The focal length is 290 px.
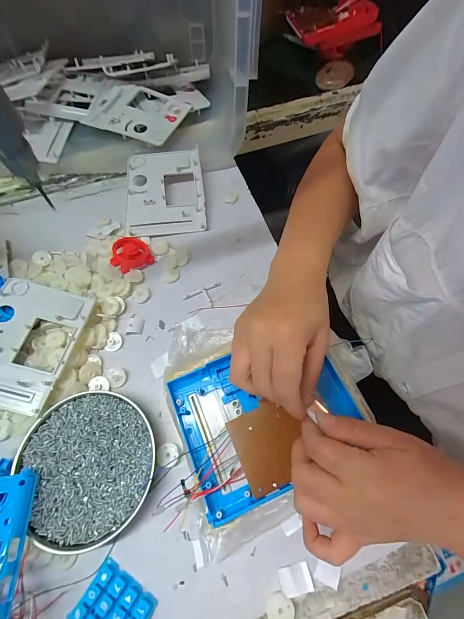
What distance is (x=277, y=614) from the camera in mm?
246

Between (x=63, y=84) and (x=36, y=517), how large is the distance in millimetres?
634

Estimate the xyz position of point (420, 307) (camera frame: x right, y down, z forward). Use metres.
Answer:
(0.180, -0.002, 0.276)

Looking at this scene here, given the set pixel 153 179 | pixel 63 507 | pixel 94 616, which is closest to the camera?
pixel 94 616

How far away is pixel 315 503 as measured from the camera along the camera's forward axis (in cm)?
21.8

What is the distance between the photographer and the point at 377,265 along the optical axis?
305mm

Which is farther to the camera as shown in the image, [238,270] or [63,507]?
[238,270]

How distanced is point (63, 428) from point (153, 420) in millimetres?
91

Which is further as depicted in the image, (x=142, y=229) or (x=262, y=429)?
(x=142, y=229)

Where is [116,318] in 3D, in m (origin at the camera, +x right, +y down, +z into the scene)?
(-0.149, 0.012, 0.375)

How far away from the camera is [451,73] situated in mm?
211

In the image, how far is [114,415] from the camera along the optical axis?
0.308 meters

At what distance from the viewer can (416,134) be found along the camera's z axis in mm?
247

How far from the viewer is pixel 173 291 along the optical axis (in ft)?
1.280

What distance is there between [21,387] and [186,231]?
0.923 ft

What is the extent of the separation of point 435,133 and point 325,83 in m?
0.431

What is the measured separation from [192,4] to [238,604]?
0.837m

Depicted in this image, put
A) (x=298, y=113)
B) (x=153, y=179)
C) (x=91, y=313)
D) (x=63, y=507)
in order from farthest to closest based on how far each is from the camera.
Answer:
(x=298, y=113)
(x=153, y=179)
(x=91, y=313)
(x=63, y=507)

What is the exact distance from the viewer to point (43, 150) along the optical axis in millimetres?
463

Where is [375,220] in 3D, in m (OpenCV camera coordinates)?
(0.162, -0.101, 0.328)

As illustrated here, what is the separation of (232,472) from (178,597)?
0.116 meters

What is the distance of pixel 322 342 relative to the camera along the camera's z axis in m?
0.246

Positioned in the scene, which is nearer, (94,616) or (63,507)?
(94,616)
